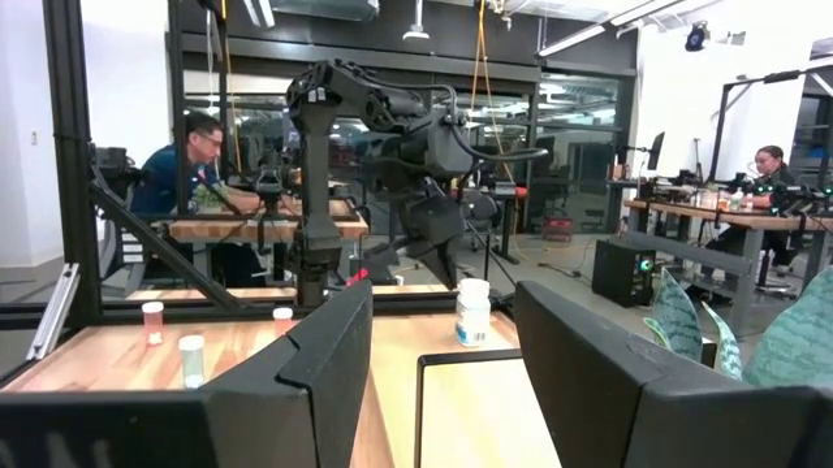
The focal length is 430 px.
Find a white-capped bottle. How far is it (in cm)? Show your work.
Pixel: (473, 325)
Endpoints: (457, 312), (490, 312)
Apparent span = 490 - 457 = 33 px
Actual span ≈ 4.5 cm
Distance from the camera = focal length * actual span / apparent span = 430 * 4.5 / 33 = 58.6 cm
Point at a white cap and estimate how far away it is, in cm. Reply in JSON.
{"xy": [151, 307], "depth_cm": 65.3}
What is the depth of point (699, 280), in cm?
335.6
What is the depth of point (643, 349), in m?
0.070
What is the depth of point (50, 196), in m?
3.530
